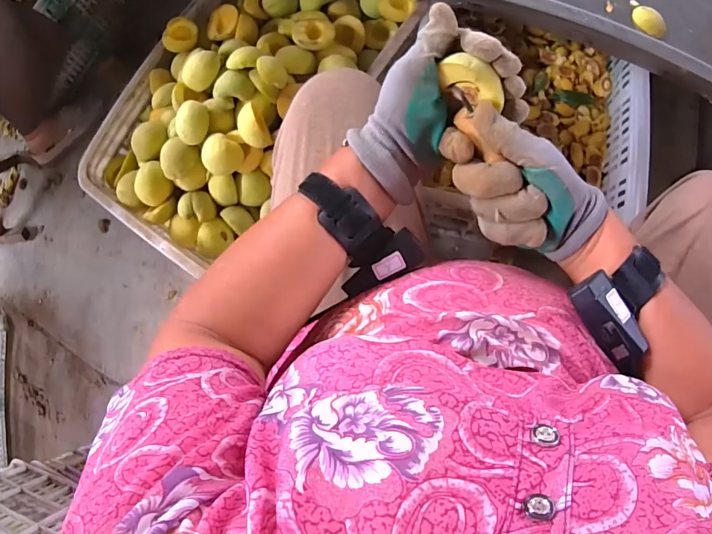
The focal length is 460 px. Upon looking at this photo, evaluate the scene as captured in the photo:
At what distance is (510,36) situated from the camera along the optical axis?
734mm

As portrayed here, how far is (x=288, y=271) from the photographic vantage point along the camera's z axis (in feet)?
1.055

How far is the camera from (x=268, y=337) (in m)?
0.329

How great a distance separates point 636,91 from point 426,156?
19.06 inches

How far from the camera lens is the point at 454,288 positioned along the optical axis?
1.058 ft

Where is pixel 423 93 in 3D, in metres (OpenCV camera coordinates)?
(0.049, -0.129, 0.321)

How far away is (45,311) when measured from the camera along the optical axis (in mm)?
955

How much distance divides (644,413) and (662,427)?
1.4 centimetres

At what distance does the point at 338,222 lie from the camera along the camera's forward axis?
0.331 metres

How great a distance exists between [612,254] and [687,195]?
17.6cm

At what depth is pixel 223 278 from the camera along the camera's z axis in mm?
316

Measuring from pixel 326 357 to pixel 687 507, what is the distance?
20.2cm

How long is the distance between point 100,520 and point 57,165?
112.4 centimetres

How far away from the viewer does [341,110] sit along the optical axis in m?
0.451

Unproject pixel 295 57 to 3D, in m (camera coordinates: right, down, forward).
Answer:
(-0.086, -0.293, 0.591)

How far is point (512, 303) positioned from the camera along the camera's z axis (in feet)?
1.007

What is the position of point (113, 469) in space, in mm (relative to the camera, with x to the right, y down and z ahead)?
(-113, 93, 176)
